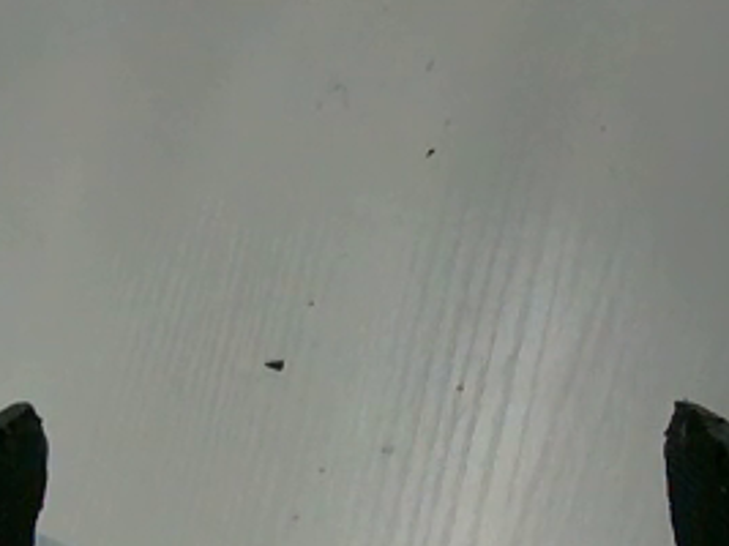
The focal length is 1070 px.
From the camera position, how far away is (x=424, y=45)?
31.0 cm

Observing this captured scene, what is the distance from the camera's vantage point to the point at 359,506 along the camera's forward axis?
0.305 m

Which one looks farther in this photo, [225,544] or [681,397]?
[225,544]

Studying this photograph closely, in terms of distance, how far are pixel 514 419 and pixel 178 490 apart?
11.3 centimetres

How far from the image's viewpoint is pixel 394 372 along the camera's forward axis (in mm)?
304

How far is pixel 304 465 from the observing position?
31.4 cm

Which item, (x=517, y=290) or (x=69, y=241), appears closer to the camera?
(x=517, y=290)

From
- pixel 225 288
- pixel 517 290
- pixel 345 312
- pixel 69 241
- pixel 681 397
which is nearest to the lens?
pixel 681 397

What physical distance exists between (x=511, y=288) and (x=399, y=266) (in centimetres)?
3.4

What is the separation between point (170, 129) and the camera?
35.0 centimetres

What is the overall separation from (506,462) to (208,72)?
0.515 ft

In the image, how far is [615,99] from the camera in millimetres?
282

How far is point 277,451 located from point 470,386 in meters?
0.065

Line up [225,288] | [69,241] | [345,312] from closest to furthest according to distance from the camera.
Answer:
[345,312] < [225,288] < [69,241]

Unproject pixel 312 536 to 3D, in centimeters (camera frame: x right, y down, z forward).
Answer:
(-1.5, 7.7, 31.1)

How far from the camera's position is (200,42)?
13.71 inches

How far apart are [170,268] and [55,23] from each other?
0.346 feet

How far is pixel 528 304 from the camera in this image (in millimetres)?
288

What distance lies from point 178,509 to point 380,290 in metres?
0.096

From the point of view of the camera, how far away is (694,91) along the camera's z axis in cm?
27.3

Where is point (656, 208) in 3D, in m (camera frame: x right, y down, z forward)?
(0.075, -0.016, 0.275)

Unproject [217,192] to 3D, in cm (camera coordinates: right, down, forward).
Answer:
(-4.7, -2.5, 33.9)
